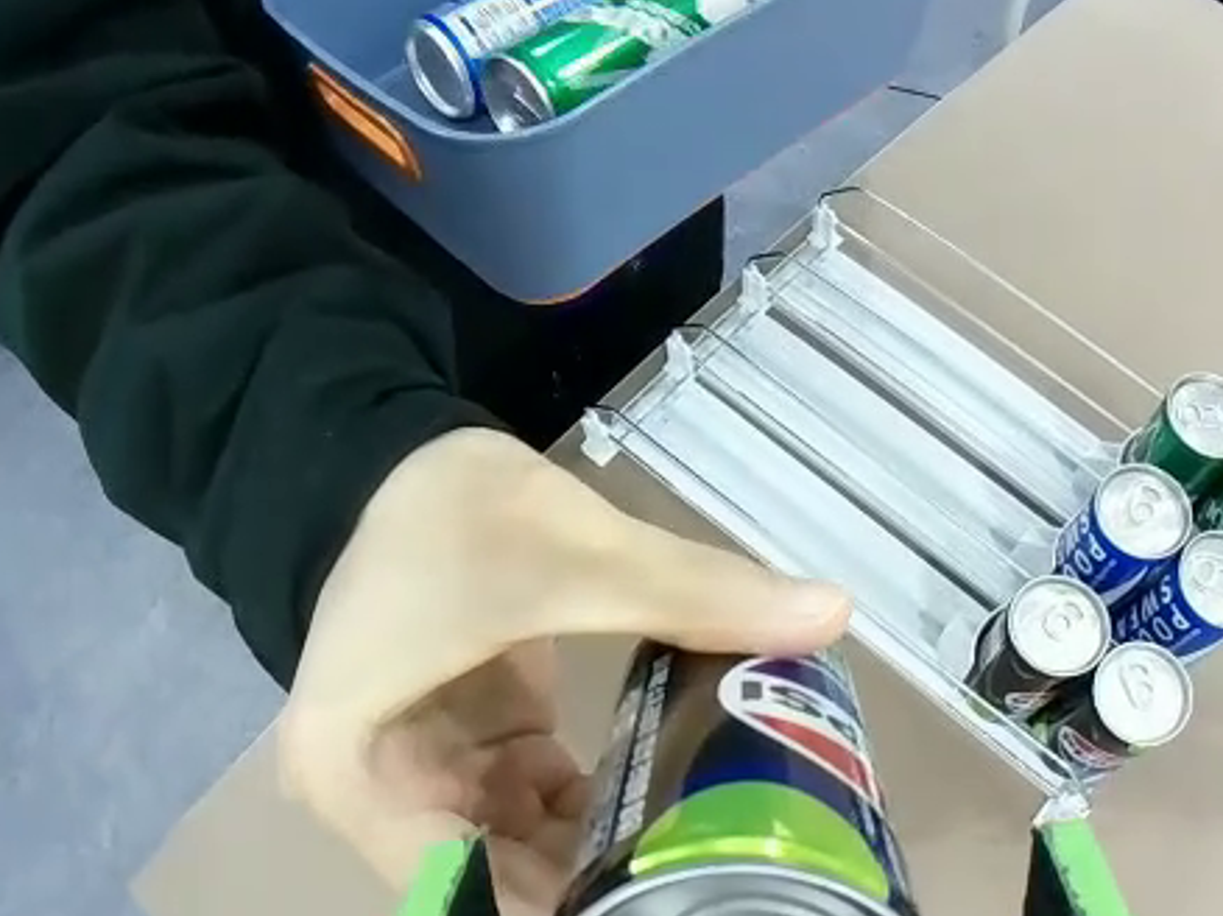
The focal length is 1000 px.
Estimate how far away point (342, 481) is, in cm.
23.9
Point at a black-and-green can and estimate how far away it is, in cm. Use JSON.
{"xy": [1196, 437], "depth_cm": 49.4}
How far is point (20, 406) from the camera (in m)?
1.639
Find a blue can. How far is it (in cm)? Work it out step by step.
Location: (1135, 526)
Edges: (1090, 504), (1159, 561)
Apparent span = √((1159 - 1090)² + (561 - 504)²) = 89 px
Physical span ≈ 4.5 cm
Depth = focal length · physical span / apparent span = 1000 · 4.5 / 89 = 50.6 cm
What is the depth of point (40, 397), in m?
1.648
